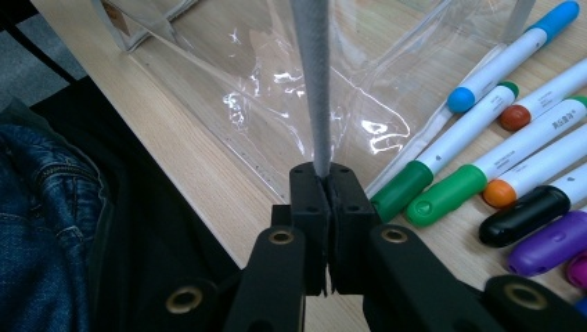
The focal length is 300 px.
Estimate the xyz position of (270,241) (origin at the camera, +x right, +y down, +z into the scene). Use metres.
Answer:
(-0.005, 0.017, 0.069)

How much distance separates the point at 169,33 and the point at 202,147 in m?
0.129

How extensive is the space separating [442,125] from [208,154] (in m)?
0.154

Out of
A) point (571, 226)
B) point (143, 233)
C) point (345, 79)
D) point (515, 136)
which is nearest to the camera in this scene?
point (571, 226)

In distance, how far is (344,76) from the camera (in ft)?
0.734

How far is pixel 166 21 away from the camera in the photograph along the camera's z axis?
0.272m

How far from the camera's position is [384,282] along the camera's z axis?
0.062 meters

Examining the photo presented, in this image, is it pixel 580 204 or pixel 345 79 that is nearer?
pixel 580 204

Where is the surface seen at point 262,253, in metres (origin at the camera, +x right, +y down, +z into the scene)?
(-0.007, 0.019, 0.064)

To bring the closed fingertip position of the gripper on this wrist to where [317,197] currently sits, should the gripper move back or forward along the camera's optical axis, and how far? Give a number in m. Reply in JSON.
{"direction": "back", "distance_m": 0.026}

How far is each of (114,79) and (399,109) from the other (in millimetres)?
227

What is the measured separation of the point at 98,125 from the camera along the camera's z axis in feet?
1.006

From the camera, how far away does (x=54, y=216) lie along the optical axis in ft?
0.747

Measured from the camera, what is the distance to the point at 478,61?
8.52 inches

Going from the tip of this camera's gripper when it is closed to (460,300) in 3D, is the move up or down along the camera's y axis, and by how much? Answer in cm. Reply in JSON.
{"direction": "down", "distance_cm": 1.6}

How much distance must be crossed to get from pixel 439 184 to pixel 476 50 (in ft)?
0.406

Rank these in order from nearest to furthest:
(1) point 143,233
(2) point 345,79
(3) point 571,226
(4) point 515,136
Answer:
(3) point 571,226 → (4) point 515,136 → (2) point 345,79 → (1) point 143,233

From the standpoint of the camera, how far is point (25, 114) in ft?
1.002

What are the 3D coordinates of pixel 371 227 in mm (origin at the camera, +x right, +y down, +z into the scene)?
(20, 16, 77)

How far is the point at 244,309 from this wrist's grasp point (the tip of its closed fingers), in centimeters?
6.7

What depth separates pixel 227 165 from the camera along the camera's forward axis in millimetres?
200

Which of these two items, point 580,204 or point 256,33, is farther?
point 256,33

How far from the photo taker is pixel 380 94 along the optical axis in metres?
0.213

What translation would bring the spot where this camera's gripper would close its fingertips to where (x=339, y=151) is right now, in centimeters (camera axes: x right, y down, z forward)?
(2.2, -1.6, 8.4)

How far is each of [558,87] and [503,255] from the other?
0.372ft

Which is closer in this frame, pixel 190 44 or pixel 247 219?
pixel 247 219

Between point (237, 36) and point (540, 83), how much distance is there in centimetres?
22.8
